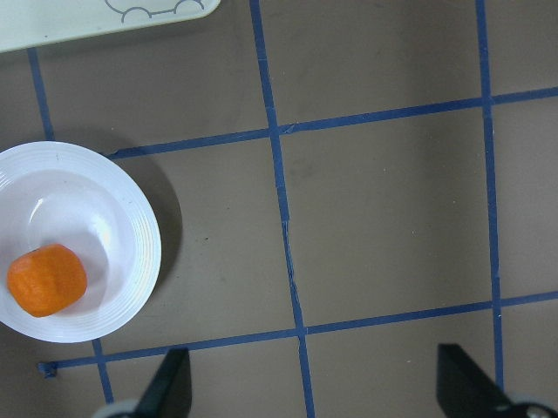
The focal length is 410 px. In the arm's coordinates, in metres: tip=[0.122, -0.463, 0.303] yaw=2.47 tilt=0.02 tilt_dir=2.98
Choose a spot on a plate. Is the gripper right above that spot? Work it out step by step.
Plate: pixel (64, 195)
Where the gripper would land: (288, 230)
Offset right in the image ≈ -0.249 m
Offset up in the image ≈ 0.050 m
Image right, in the arm's axes = (cos(yaw), sin(yaw)) = (cos(2.47), sin(2.47)) = (-0.783, 0.622)
Image up, in the arm's axes = (-sin(yaw), cos(yaw)) = (-0.622, -0.783)
Move = offset right * image right + offset up * image up = -0.249 * (-0.783, 0.622) + 0.050 * (-0.622, -0.783) = (0.164, -0.194) m
New position = tip + move = (0.122, -0.463) + (0.164, -0.194) = (0.286, -0.657) m
Length of the move = sqrt(0.164^2 + (-0.194)^2) = 0.254 m
Lined up (within 0.02 m)? 0.254 >= 0.02, so no
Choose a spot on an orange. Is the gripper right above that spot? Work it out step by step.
Orange: pixel (47, 278)
Where the gripper would land: (288, 230)
Offset right in the image ≈ -0.249 m
Offset up in the image ≈ -0.032 m
Image right, in the arm's axes = (cos(yaw), sin(yaw)) = (cos(2.47), sin(2.47)) = (-0.783, 0.622)
Image up, in the arm's axes = (-sin(yaw), cos(yaw)) = (-0.622, -0.783)
Move = offset right * image right + offset up * image up = -0.249 * (-0.783, 0.622) + (-0.032) * (-0.622, -0.783) = (0.215, -0.130) m
New position = tip + move = (0.122, -0.463) + (0.215, -0.130) = (0.337, -0.593) m
Length of the move = sqrt(0.215^2 + (-0.130)^2) = 0.251 m
Lined up (within 0.02 m)? 0.251 >= 0.02, so no
